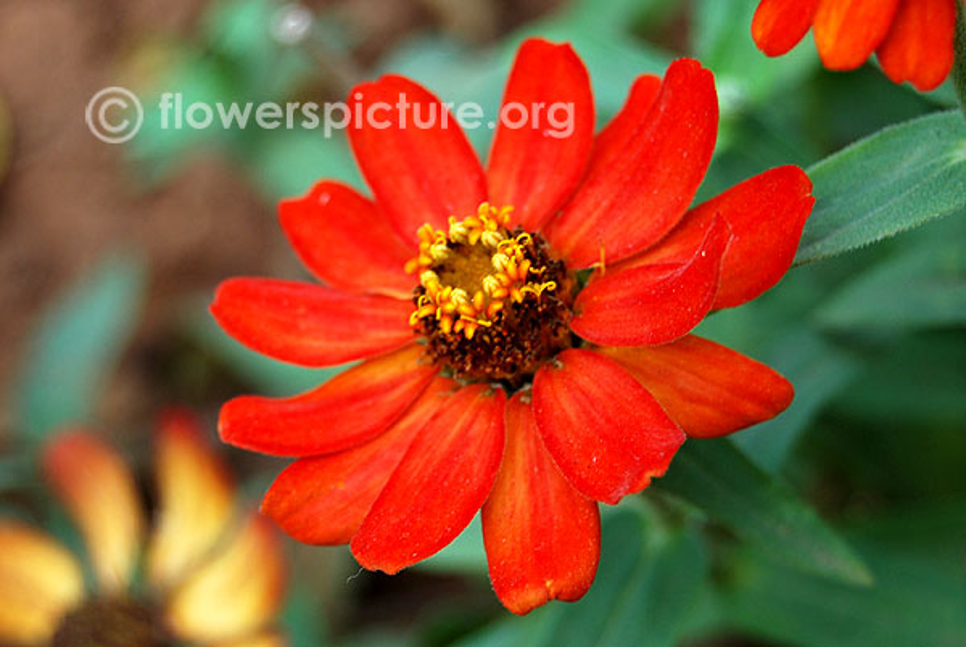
- sensor-to-flower center disc @ column 490, row 298 distance: 14.8 cm
- gripper opening for the red zinnia flower @ column 512, row 325: 5.6 cm
- object width the flower center disc @ column 490, row 298: 1.4 cm
- the yellow stamen cluster grip opening: 1.3 cm
- true width of the red flower petal @ column 536, row 523: 1.0 cm
